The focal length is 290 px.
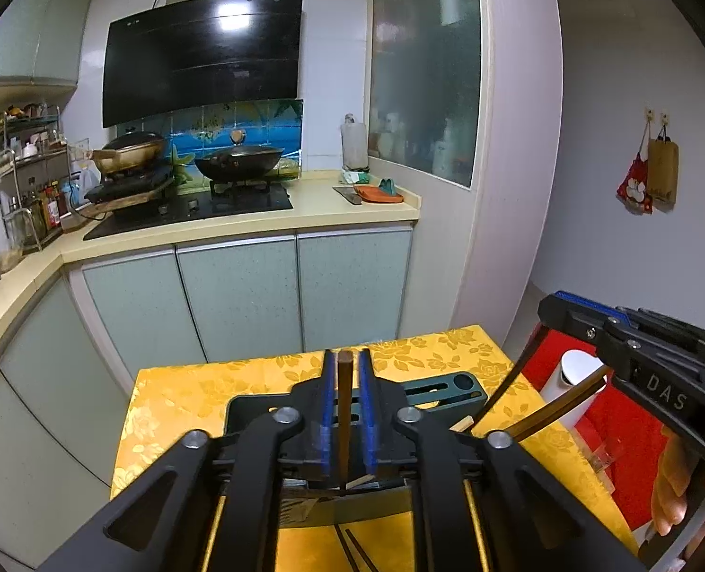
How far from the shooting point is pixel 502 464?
0.175 ft

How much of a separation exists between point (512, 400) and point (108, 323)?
115.3cm

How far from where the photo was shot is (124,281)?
0.698 m

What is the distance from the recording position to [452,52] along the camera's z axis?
56.9 centimetres

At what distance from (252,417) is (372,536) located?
19.4 cm

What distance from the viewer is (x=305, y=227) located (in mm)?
828

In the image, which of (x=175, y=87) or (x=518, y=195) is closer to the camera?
(x=518, y=195)

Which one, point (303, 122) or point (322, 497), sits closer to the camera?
point (322, 497)

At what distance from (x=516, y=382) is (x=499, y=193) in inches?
18.24

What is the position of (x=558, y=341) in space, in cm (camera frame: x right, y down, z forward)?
(54.4, 14.3, 62.1)

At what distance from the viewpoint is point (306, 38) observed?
0.934 meters

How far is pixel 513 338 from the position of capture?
149.5cm

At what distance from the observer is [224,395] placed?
1.263 feet

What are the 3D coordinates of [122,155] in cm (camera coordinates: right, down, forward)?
(-74.0, -42.8, 65.5)

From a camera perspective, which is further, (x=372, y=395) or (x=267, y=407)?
(x=267, y=407)

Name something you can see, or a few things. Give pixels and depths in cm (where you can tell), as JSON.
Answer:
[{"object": "dark green utensil holder", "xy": [443, 391], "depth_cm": 22.3}, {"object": "yellow-clothed desk", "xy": [192, 395], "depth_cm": 37.4}, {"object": "brown chopstick", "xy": [344, 400]}]

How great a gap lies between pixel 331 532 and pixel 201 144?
1358 mm

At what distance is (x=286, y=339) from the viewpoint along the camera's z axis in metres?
1.005
